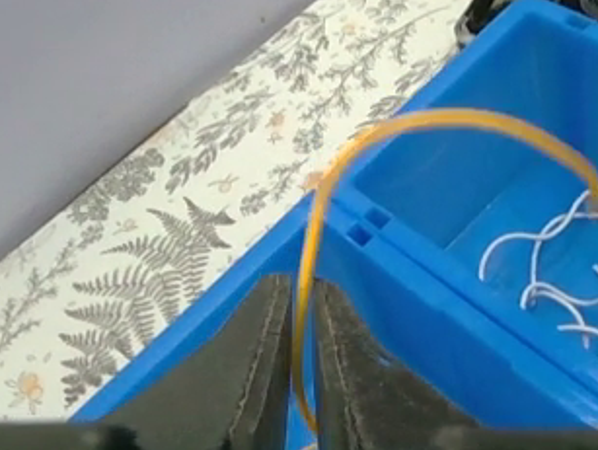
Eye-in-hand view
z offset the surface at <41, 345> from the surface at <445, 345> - 0.18 m.
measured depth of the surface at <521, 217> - 0.44 m.
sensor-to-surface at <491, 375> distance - 0.30 m.
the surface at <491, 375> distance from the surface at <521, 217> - 0.16 m.
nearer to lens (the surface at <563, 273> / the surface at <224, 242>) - The surface at <563, 273>.
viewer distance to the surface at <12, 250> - 0.56 m.
